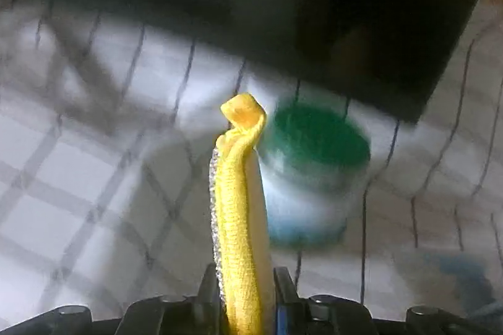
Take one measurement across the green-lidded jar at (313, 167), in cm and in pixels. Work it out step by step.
Real size ≈ 8.6 cm
Edges: (313, 104), (313, 244)
Apparent size = 244 − 104 = 140 px
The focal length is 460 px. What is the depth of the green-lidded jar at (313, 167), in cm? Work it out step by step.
Depth = focal length × real size ÷ apparent size = 460 × 8.6 ÷ 140 = 28.3 cm
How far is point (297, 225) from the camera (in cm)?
27.0
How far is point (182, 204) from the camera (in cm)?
28.5
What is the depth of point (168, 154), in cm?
27.8
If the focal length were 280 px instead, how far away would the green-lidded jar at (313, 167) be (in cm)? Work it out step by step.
Depth = focal length × real size ÷ apparent size = 280 × 8.6 ÷ 140 = 17.2 cm
